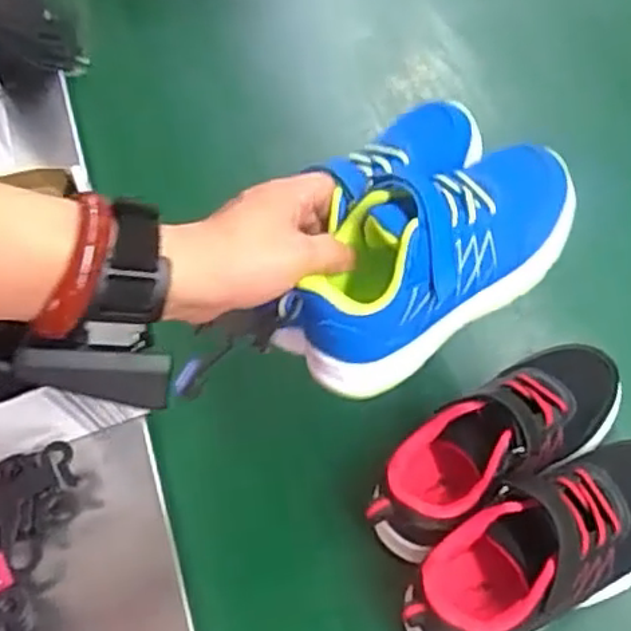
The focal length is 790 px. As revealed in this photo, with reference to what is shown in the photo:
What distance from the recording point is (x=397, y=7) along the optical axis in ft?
2.778

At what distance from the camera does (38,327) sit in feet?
1.266

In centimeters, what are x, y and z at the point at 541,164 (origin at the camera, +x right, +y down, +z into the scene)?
(14.1, -9.4, 47.2)

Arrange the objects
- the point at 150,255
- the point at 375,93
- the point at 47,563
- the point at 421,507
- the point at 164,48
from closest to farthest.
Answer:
the point at 150,255, the point at 421,507, the point at 47,563, the point at 375,93, the point at 164,48

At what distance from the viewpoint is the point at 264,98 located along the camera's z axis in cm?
80.5

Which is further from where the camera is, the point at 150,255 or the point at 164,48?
the point at 164,48

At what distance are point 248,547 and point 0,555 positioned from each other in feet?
0.505

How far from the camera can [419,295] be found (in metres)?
0.428

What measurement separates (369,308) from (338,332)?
0.072ft

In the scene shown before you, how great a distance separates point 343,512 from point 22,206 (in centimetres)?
29.7

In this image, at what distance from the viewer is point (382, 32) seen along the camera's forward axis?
822 millimetres

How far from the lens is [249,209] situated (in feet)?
1.389

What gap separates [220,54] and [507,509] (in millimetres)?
603

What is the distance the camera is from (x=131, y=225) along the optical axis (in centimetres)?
38.9

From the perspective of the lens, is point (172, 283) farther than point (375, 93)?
No

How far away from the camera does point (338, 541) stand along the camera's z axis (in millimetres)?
537

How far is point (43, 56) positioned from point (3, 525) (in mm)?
486

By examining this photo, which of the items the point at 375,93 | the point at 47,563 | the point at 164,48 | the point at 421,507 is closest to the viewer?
the point at 421,507

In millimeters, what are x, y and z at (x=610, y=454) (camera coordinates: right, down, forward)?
(194, 91, 499)

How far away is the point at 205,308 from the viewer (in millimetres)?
411

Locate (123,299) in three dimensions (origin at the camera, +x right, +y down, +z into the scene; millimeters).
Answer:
(-87, -8, 379)

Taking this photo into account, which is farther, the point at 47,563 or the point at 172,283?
the point at 47,563

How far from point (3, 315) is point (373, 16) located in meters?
0.603
